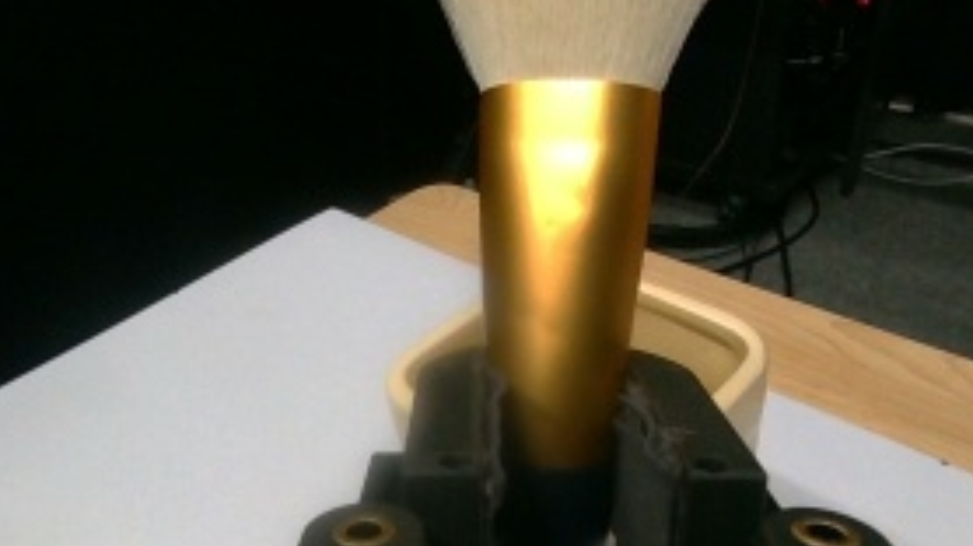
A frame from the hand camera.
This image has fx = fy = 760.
real length of the gold ferrule in meters? Digits only.
Answer: 0.044
More than 0.03 m wide: is that true of the gold ferrule?
Answer: No
Need depth of the brush at x=572, y=26 from the camera. Measure in meters. Digits only.
Answer: 0.078
